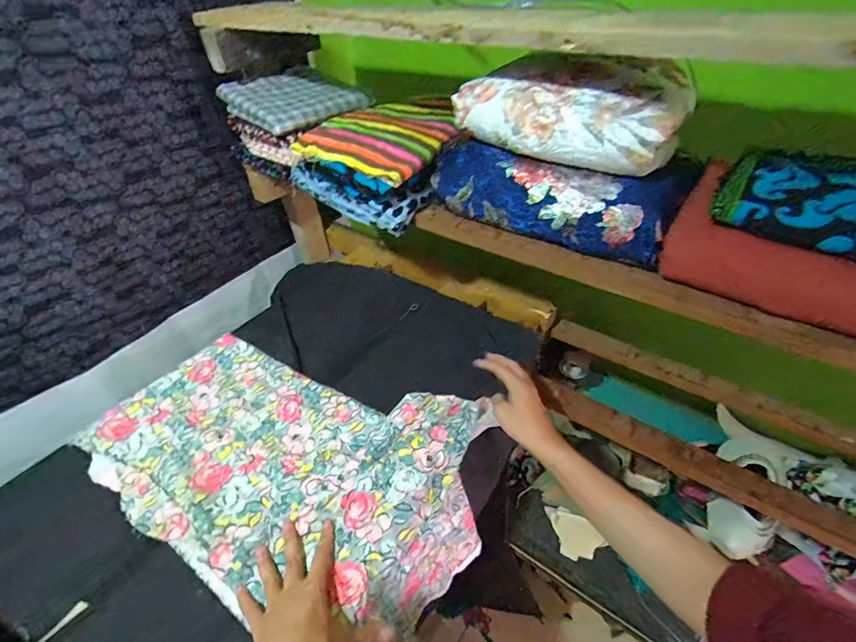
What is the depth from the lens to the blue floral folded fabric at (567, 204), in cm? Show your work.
Edge pixels: (437, 155), (676, 215)
Real size across the view ≈ 30.6 cm
Size in the image = √((676 - 437)² + (215 - 155)²) = 246 px
Focal length ≈ 410 px
Distance = focal length × real size / size in the image = 410 × 30.6 / 246 = 51.0 cm
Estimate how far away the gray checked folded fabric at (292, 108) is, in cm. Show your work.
Edge pixels: (229, 113), (364, 93)
Real size across the view ≈ 22.6 cm
Size in the image = √((364 - 229)² + (113 - 93)²) = 136 px
Distance = focal length × real size / size in the image = 410 × 22.6 / 136 = 68.1 cm
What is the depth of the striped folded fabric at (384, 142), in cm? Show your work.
Edge pixels: (292, 151), (453, 111)
Real size across the view ≈ 24.8 cm
Size in the image = √((453 - 292)² + (151 - 111)²) = 166 px
Distance = focal length × real size / size in the image = 410 × 24.8 / 166 = 61.3 cm
